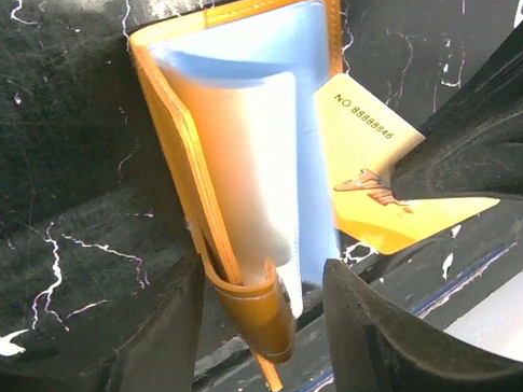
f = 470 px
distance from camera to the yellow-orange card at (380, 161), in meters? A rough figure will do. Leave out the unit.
0.16

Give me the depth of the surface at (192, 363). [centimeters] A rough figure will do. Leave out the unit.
13

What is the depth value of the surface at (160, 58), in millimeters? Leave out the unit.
145

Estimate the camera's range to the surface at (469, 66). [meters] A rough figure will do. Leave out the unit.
0.26

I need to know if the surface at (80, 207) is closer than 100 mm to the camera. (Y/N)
N

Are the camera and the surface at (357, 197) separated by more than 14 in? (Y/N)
N

